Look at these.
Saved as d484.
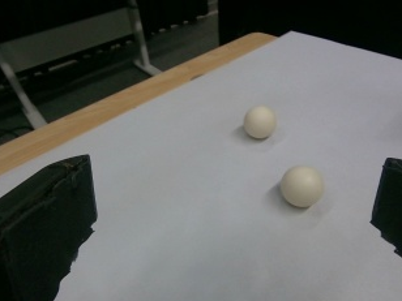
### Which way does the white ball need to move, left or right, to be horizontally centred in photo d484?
Left.

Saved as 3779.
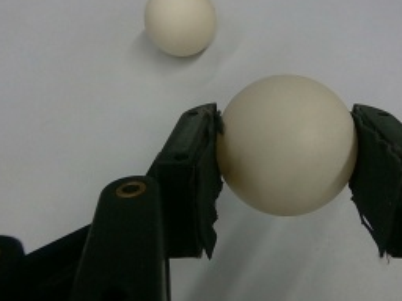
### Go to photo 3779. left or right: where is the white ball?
Right.

